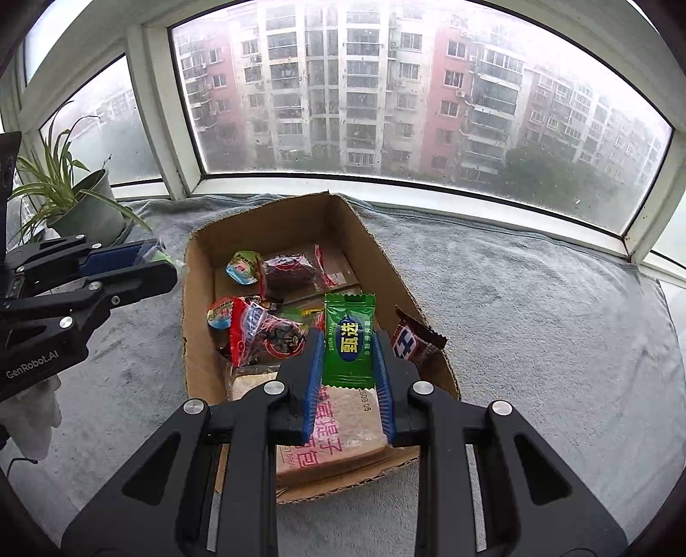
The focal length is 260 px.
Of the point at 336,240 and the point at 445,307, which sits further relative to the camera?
the point at 336,240

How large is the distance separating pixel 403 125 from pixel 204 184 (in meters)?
0.33

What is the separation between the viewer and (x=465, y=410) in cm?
6.8

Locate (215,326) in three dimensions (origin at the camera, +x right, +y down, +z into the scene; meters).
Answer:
(-0.116, 0.050, 0.215)

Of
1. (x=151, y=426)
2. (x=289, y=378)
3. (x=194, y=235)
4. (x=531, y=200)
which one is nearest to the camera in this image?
(x=289, y=378)

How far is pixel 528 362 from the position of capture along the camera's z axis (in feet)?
0.69

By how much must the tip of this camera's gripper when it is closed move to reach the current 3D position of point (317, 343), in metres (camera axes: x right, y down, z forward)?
(-0.012, -0.006, -0.023)

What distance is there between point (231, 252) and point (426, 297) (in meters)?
0.22

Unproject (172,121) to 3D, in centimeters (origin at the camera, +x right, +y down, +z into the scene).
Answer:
(-26.0, -22.6, 28.7)

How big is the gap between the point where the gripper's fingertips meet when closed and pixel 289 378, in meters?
0.05

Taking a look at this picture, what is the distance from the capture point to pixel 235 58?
24.3cm

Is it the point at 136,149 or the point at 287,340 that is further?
the point at 136,149

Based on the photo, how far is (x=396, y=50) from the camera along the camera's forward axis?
0.22 m

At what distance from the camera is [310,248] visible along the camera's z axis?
0.30 m

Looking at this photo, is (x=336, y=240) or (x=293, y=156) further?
(x=293, y=156)

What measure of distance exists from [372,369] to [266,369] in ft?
0.33

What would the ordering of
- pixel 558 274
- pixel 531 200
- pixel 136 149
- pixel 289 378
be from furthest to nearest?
pixel 136 149
pixel 531 200
pixel 558 274
pixel 289 378

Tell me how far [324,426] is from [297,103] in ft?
1.17

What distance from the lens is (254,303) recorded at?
21.9 centimetres

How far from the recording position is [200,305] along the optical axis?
21.5cm

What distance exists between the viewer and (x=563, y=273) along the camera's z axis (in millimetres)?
281

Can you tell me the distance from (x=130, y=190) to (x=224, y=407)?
0.59 m

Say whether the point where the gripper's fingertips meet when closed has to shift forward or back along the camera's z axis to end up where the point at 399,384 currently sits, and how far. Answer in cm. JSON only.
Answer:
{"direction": "back", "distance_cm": 4.6}

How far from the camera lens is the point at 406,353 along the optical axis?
167mm

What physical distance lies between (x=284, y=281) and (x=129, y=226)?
344 millimetres

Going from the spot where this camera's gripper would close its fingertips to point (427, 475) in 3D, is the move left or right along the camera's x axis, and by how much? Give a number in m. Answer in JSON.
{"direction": "right", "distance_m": 0.019}

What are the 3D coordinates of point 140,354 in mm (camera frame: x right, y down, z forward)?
(-223, 91, 214)
